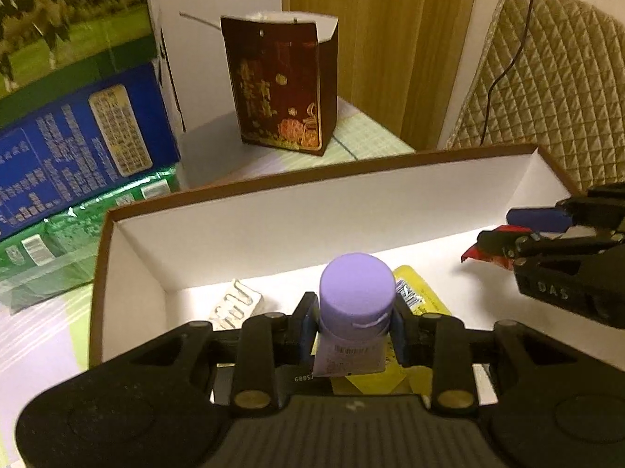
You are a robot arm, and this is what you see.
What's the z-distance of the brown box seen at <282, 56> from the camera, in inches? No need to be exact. 12 in.
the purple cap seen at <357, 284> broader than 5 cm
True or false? False
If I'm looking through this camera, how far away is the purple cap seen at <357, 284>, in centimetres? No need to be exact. Roughly 12 cm.
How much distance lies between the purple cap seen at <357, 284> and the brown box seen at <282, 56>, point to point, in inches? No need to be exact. My estimate is 10 in.
